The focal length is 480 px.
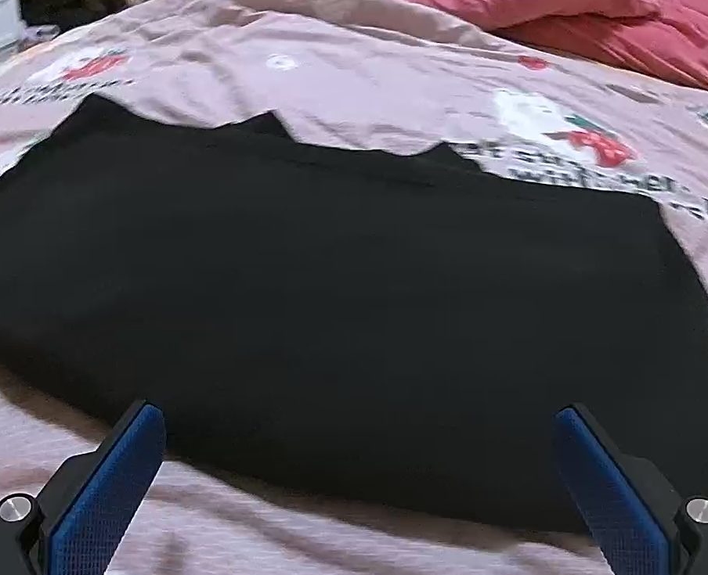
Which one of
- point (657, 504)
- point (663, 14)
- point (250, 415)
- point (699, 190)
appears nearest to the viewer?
point (657, 504)

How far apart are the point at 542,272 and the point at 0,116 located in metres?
0.52

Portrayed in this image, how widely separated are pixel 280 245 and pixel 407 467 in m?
0.13

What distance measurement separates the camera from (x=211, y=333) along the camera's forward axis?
18.0 centimetres

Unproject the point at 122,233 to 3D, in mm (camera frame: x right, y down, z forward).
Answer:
(-116, -26, 220)

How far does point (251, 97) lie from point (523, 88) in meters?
0.30

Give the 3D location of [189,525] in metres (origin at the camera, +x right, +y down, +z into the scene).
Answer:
(-0.051, 0.075, 0.131)

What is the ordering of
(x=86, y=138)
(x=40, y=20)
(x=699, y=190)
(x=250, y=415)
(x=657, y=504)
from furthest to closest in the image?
(x=40, y=20) > (x=699, y=190) > (x=86, y=138) > (x=250, y=415) > (x=657, y=504)

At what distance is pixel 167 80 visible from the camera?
42.3 centimetres

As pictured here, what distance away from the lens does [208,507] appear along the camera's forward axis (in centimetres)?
13.7

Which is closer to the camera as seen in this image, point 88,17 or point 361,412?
point 361,412

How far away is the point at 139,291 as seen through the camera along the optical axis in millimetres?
189

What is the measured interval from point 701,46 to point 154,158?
1.04 metres

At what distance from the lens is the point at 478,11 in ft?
2.17

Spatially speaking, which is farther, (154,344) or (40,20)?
(40,20)

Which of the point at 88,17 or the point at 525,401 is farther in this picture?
the point at 88,17

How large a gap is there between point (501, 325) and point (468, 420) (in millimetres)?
54

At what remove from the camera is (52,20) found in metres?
1.28

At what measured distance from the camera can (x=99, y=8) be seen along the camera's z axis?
145.1 centimetres

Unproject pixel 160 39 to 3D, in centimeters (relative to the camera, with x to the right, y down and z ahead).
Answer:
(-25.8, -32.8, 53.9)

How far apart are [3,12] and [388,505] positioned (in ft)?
5.94

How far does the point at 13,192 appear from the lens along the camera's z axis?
24.6 centimetres

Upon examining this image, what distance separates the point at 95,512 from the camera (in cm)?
7.5
